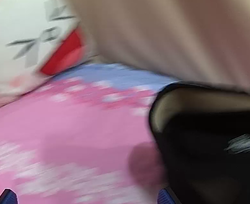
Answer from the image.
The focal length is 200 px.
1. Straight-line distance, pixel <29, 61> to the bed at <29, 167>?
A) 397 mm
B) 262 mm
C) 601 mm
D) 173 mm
B
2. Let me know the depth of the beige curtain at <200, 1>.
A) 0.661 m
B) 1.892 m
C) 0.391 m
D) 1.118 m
C
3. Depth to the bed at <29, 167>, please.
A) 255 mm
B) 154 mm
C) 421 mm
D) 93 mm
A
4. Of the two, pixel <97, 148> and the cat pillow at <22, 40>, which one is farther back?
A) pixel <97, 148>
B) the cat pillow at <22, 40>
B
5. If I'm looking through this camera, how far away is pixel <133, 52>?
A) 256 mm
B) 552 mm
B
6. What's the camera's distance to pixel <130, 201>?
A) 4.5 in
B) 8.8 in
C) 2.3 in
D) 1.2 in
B
